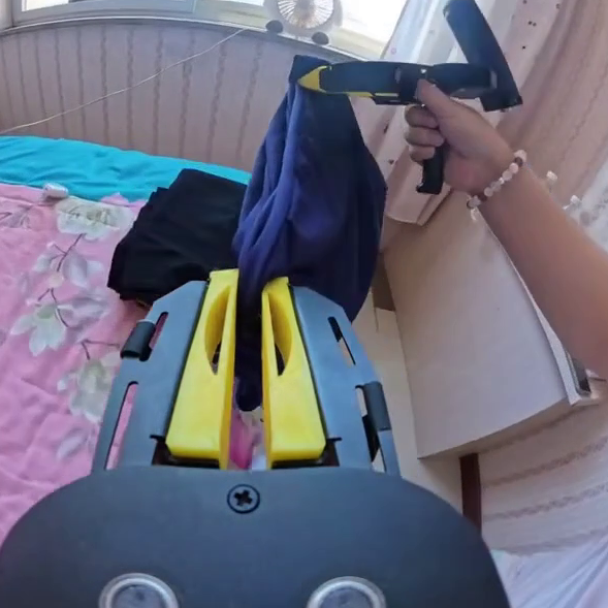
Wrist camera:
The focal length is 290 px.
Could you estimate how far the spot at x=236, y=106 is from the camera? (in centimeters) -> Approximately 103.7 centimeters
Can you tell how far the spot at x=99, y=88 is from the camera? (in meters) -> Approximately 0.867 meters
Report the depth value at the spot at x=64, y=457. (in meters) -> Approximately 0.257 meters
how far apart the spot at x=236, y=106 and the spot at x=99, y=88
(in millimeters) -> Approximately 687 millimeters
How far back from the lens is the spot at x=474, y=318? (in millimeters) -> Approximately 994 millimeters
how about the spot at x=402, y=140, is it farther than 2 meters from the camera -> Nope
